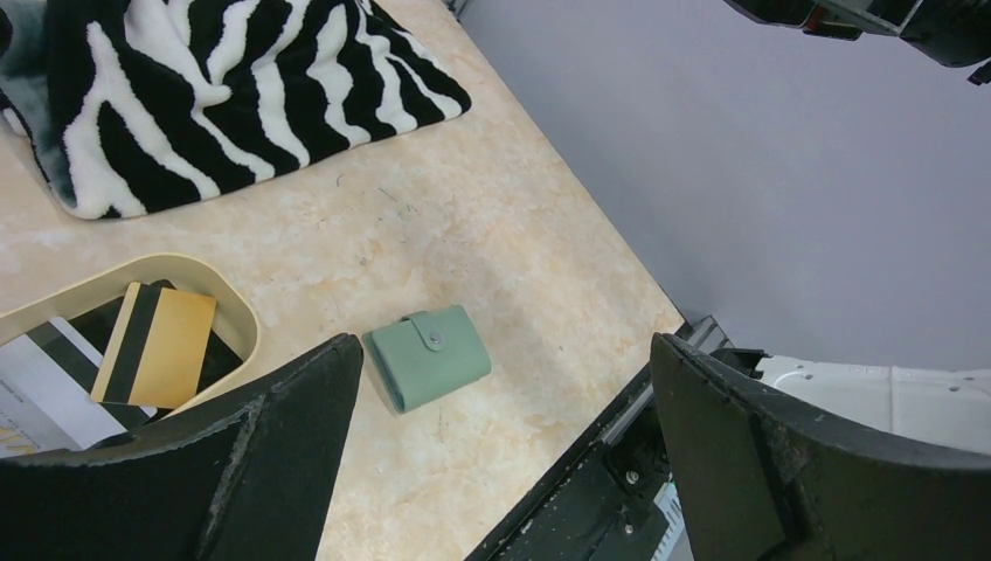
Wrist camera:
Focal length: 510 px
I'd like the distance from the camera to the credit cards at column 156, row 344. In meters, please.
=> About 0.330 meters from the camera.
